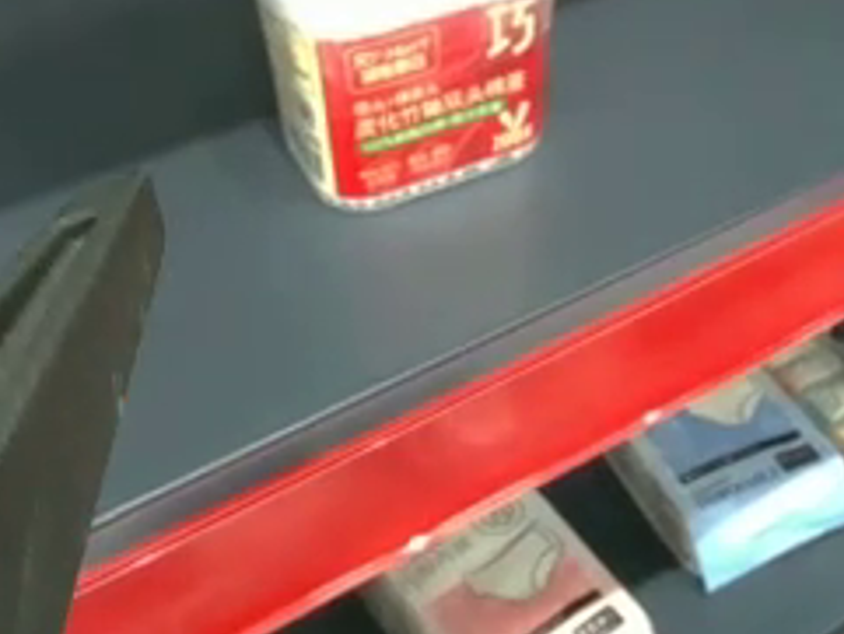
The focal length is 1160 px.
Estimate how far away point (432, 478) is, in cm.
34.1
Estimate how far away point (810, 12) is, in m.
0.47
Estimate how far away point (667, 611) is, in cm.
73.3
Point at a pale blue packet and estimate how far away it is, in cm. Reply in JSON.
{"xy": [737, 474], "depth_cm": 75.5}
